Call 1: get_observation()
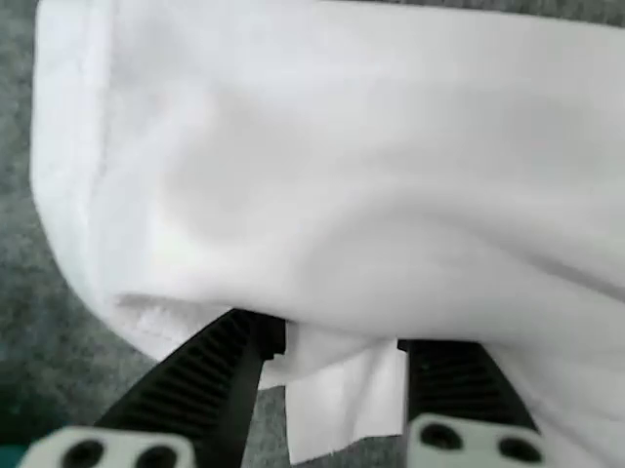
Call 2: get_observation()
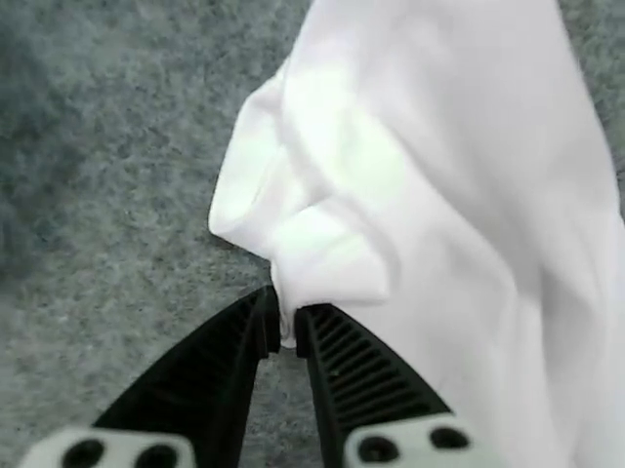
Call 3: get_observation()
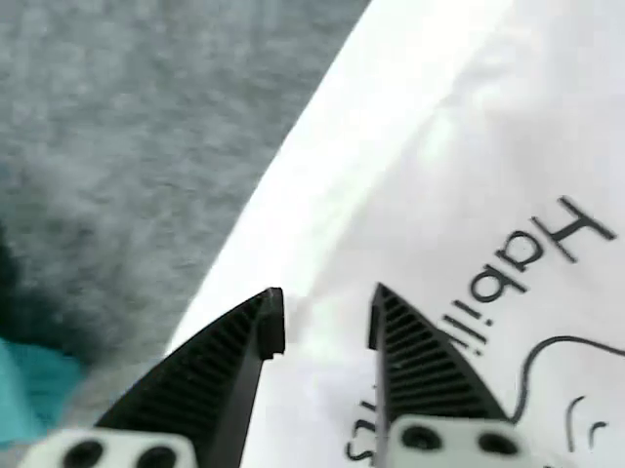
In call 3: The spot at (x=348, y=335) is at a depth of 158 mm.
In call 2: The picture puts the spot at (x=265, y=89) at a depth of 124 mm.
